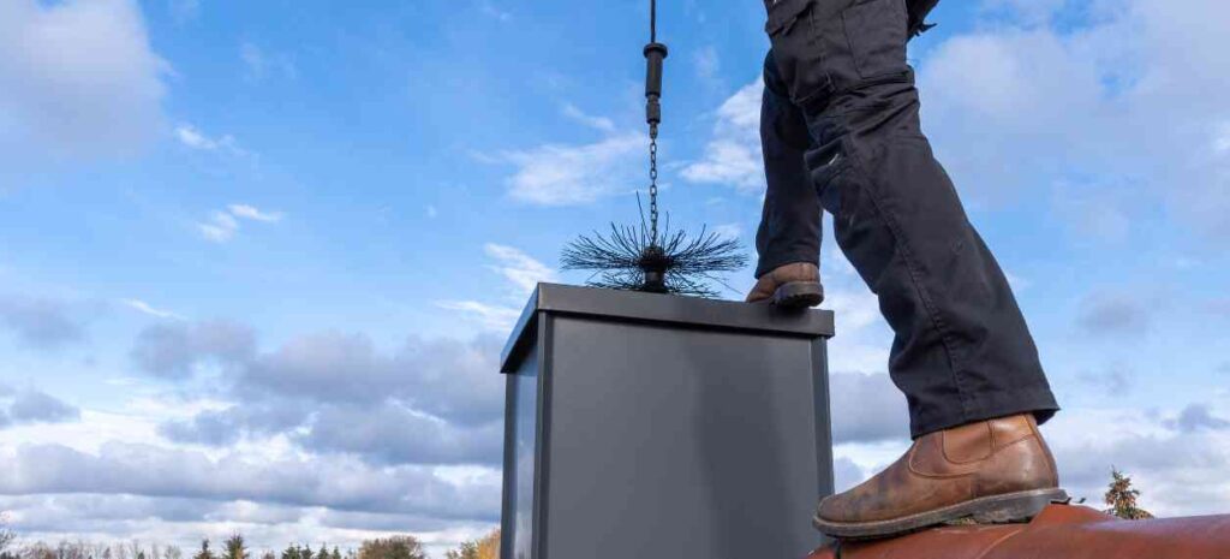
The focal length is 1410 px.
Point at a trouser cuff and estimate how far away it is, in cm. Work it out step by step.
Location: (985, 409)
Endpoints: (911, 422), (1055, 398)
Size in pixels = sqrt((1055 - 911)^2 + (422 - 398)^2) = 146 px
True size ≈ 17.6 cm
Distance = focal length * true size / size in pixels = 1410 * 17.6 / 146 = 170.0 cm
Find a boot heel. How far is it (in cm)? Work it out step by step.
Location: (1017, 506)
Endpoints: (973, 517), (1067, 495)
Size in pixels = sqrt((1067 - 973)^2 + (517 - 495)^2) = 97 px
True size ≈ 11.3 cm
Distance = focal length * true size / size in pixels = 1410 * 11.3 / 97 = 164.3 cm
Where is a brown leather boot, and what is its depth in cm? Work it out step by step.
Location: (953, 483)
Endpoints: (812, 519), (1051, 456)
Size in pixels = sqrt((1051 - 812)^2 + (519 - 456)^2) = 247 px
True size ≈ 29.5 cm
Distance = focal length * true size / size in pixels = 1410 * 29.5 / 247 = 168.4 cm
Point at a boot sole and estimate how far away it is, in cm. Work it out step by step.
Location: (950, 513)
Endpoints: (817, 528), (1068, 499)
Size in pixels = sqrt((1068 - 817)^2 + (528 - 499)^2) = 253 px
True size ≈ 29.8 cm
Distance = focal length * true size / size in pixels = 1410 * 29.8 / 253 = 166.1 cm
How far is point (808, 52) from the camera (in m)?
1.901
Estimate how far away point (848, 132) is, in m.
1.836
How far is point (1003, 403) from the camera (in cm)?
168.5
